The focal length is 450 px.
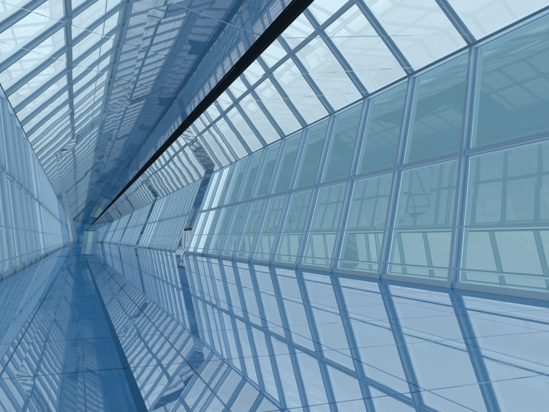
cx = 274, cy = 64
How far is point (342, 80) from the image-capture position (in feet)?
33.9

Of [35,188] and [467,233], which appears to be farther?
[467,233]

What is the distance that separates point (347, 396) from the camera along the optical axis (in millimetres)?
2179

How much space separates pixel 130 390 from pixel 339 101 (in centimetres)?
1077

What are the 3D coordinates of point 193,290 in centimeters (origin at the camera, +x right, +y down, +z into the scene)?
(-119, 333, 669)

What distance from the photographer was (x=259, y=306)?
16.8 feet

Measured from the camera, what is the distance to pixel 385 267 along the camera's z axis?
30.0 ft

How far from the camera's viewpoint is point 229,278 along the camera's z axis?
8.89 meters

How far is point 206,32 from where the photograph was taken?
278 inches

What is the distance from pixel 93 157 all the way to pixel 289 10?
16.0 m

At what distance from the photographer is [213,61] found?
26.3 feet

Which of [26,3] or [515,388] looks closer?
[515,388]

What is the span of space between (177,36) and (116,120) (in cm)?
678

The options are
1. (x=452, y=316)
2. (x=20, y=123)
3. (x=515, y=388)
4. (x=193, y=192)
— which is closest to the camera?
(x=515, y=388)

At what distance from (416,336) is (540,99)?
2243 inches

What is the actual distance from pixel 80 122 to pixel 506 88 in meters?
50.2

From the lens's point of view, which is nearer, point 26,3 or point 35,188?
point 26,3

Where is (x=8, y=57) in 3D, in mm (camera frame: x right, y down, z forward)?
(-5777, -159, 9852)

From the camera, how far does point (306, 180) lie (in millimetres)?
36458

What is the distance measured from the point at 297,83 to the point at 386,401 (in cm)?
781

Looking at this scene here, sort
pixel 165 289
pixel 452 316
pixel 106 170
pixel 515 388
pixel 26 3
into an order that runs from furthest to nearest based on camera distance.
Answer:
pixel 106 170 → pixel 26 3 → pixel 165 289 → pixel 452 316 → pixel 515 388

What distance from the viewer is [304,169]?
37.3m

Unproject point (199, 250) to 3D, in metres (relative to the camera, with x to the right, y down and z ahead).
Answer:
(-3.58, 8.85, 21.58)
